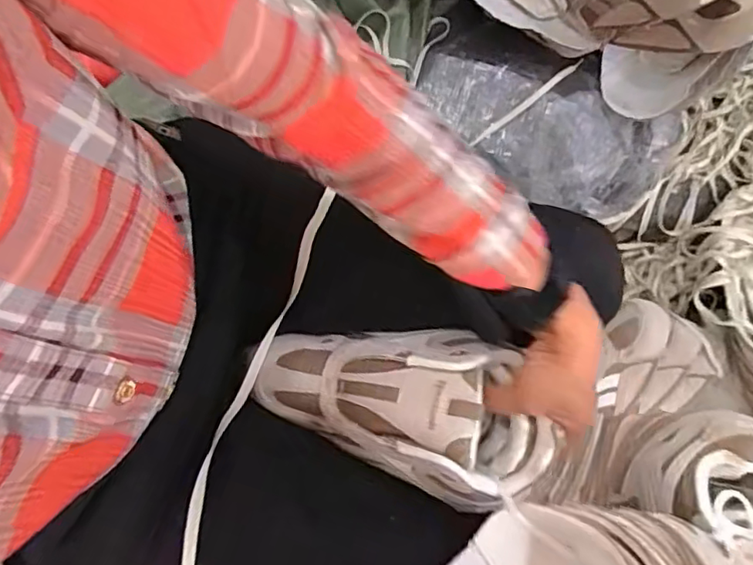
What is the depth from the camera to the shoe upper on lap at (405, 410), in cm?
42.6
